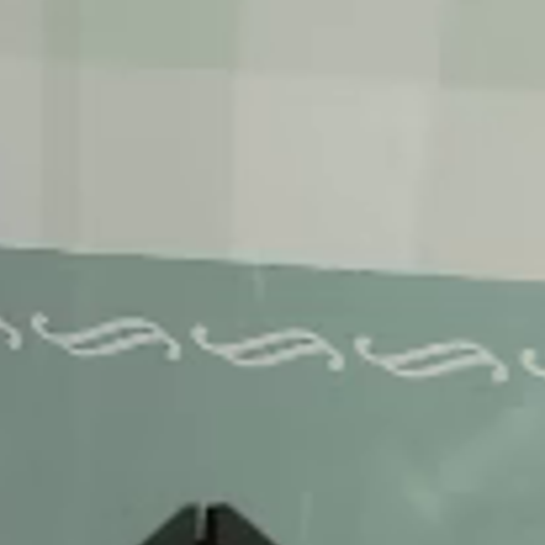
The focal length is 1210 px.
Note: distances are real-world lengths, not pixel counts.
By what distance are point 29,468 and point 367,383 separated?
81mm

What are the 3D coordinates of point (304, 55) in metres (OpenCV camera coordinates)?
(0.006, -0.045, 0.255)

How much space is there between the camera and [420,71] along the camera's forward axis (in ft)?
0.84

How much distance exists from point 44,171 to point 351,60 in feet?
0.23

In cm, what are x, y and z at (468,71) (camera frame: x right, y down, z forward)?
(4.1, -4.2, 25.7)

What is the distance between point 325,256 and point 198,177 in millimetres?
33

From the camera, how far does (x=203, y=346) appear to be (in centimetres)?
27.3

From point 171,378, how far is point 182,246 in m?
0.03

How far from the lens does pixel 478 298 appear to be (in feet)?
0.89

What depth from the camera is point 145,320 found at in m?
0.27

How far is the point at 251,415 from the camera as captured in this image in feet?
0.91

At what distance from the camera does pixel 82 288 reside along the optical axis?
10.58 inches

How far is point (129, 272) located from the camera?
10.57 inches

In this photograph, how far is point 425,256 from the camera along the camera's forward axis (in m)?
0.27

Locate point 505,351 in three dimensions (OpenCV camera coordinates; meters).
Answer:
(0.052, 0.018, 0.276)

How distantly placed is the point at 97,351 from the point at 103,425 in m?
0.02

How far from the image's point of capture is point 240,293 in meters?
0.27

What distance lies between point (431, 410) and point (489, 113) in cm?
6.8
